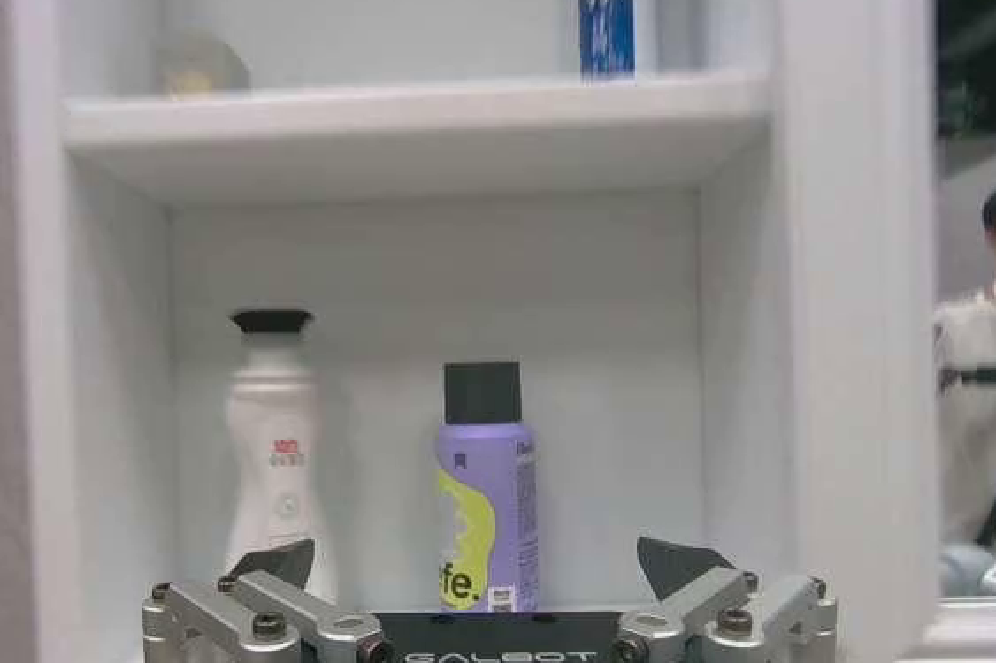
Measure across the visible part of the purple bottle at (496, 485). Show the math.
Actual span ≈ 4.5 cm
Endpoints: (438, 487), (536, 485)
Span in the image = √((536 − 438)² + (487 − 485)²) = 98 px
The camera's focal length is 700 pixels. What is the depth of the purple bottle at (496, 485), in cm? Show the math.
Distance = focal length × actual span ÷ span in the image = 700 × 4.5 ÷ 98 = 32.1 cm
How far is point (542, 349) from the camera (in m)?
0.358
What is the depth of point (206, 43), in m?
0.300
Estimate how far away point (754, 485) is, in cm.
27.7
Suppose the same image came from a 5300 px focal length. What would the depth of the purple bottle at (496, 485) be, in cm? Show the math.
Distance = focal length × actual span ÷ span in the image = 5300 × 4.5 ÷ 98 = 243.4 cm
